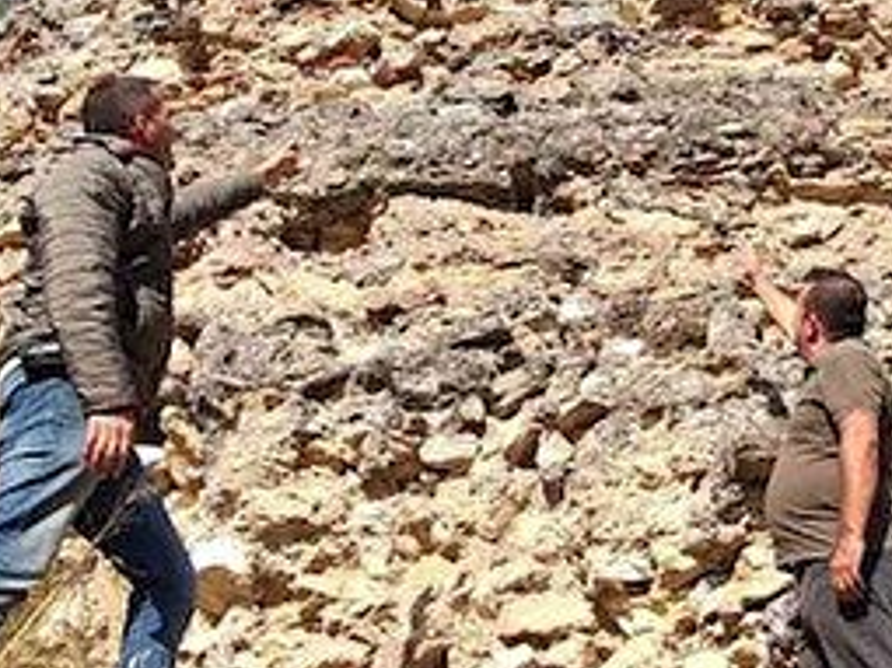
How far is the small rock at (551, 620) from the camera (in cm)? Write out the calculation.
Endpoints: (495, 625), (593, 609)
Physical size ~ 36.5 cm
Size in the image = sqrt((593 - 495)**2 + (625 - 609)**2) = 99 px
Focal length ~ 1480 px
Distance = focal length * physical size / size in the image = 1480 * 36.5 / 99 = 545.7 cm
